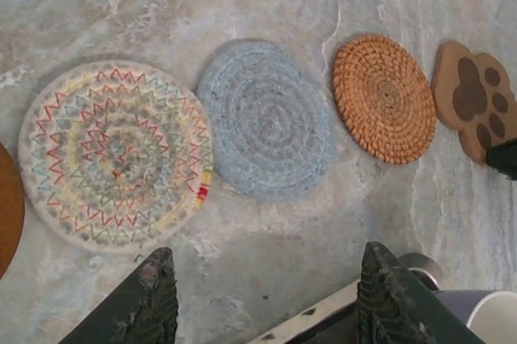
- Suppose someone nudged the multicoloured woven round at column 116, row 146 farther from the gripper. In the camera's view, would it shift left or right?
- Left.
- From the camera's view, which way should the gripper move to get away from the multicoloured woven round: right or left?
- Right.
